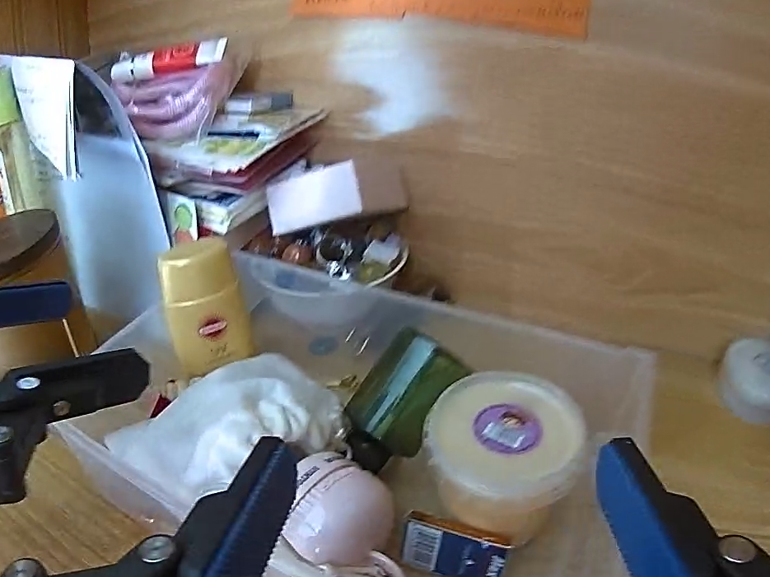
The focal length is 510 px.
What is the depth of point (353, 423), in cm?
23.2
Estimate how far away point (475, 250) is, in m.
0.375
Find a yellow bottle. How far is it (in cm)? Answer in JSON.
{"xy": [203, 312], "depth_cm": 24.6}
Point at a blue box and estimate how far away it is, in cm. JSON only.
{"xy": [455, 551], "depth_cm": 20.3}
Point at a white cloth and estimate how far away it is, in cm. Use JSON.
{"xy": [237, 421], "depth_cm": 17.9}
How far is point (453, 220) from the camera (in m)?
0.367
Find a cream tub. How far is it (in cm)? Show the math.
Location: (504, 439)
Edges: (428, 418), (575, 481)
Apparent size = √((575 - 428)² + (481 - 418)²) = 160 px
Physical size ≈ 6.6 cm
Depth = focal length · physical size / apparent size = 510 · 6.6 / 160 = 21.0 cm
